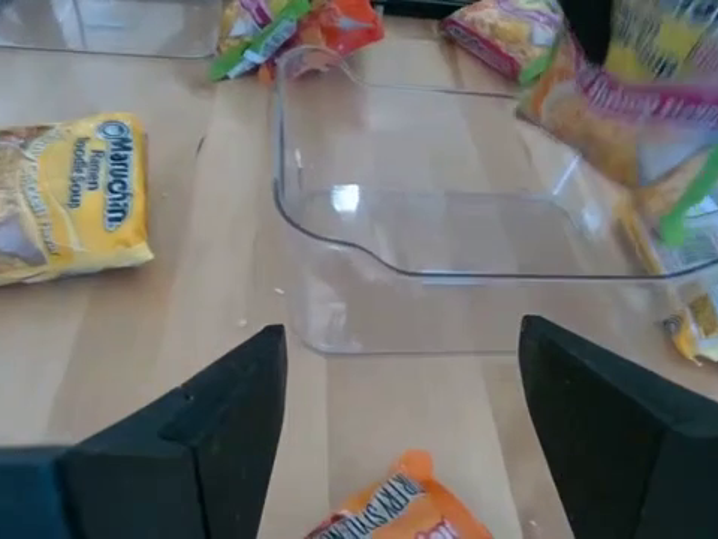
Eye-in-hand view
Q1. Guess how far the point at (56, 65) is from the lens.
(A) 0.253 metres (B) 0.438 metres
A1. (B) 0.438 metres

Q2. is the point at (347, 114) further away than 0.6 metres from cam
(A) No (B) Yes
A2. (A) No

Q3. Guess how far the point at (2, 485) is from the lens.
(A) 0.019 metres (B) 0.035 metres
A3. (B) 0.035 metres

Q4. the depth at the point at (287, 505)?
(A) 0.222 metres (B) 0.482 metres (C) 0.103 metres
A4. (A) 0.222 metres

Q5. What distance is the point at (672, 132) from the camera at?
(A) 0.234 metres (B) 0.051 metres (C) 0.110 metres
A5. (A) 0.234 metres

